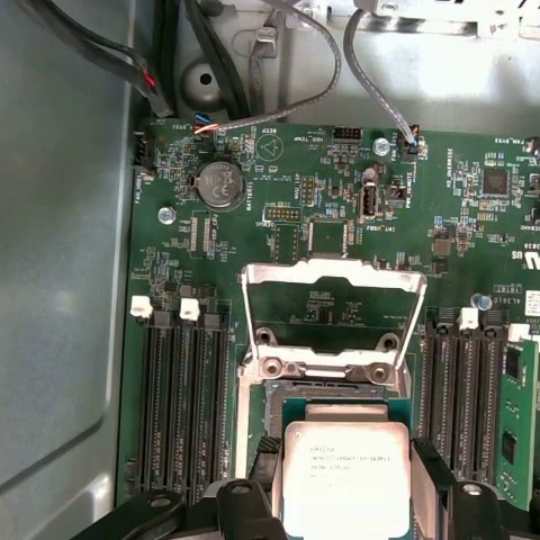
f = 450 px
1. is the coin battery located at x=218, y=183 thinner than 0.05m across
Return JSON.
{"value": true}
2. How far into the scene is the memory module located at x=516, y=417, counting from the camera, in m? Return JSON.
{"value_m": 0.176}
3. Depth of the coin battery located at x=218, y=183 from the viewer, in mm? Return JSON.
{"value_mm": 194}
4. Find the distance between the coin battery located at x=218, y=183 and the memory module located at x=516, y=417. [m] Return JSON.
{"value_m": 0.157}
